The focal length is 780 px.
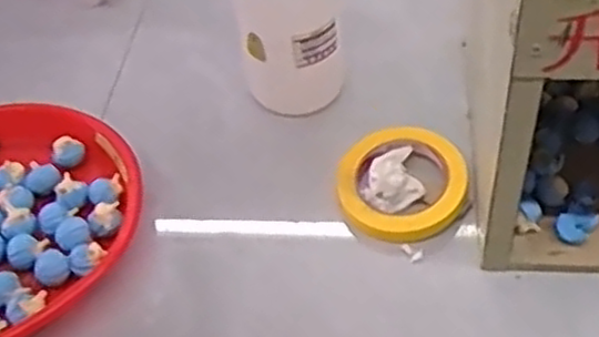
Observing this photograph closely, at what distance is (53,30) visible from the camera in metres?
0.822

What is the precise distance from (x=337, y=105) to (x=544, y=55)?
31.9cm

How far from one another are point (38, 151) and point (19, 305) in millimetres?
158

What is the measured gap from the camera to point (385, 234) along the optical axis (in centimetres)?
64.3

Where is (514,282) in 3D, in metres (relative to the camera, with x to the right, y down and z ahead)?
(0.168, 0.088, 0.613)

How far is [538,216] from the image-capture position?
615 mm

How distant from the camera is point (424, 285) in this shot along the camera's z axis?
2.021ft

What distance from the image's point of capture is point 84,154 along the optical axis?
0.705m

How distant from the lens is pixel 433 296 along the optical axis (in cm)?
60.9

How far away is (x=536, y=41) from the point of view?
1.451 ft

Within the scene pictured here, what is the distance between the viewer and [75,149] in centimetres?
70.7

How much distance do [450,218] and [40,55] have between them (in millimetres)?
458

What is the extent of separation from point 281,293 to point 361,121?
0.729 ft

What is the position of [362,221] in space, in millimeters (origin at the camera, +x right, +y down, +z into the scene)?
(52, 42, 645)

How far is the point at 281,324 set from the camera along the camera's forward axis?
0.598m

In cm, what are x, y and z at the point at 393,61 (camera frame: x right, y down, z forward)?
(9.6, -10.9, 78.2)
